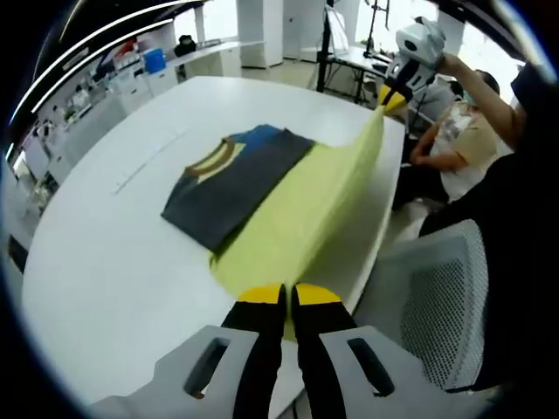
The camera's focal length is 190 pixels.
- Compute the depth of pixel <411, 318> in camera coordinates. Use cm. Leave out the unit.
= 15.1
- Work out how far pixel <402, 70> is from the camera's viewpoint. Use cm. Leave out the unit.
= 20.8
- i need the depth for pixel <236, 209>
Use cm. Leave out the unit.
= 30.3
- Estimate the camera's range to pixel <398, 217>. Use cm. Leave out the unit.
= 113.0
